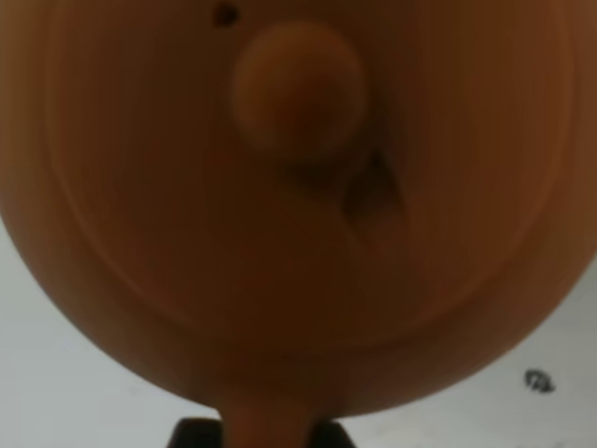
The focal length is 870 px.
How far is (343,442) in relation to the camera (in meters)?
0.111

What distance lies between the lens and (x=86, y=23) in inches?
4.06

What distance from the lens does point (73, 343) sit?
29.5 centimetres

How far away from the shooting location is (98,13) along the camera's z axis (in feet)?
0.338

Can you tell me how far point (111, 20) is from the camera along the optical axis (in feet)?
0.338

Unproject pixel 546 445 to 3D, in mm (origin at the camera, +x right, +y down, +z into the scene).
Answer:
(63, 57, 228)

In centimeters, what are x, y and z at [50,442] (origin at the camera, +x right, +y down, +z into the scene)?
(-9.7, 8.6, 33.7)

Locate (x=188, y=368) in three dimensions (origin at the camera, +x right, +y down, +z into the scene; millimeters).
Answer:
(-14, 19, 111)

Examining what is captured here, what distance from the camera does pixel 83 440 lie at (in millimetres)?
325

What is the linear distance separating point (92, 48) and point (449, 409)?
0.532 ft

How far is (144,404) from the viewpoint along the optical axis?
0.969ft

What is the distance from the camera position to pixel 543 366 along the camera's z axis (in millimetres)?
214

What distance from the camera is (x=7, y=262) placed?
28.5cm
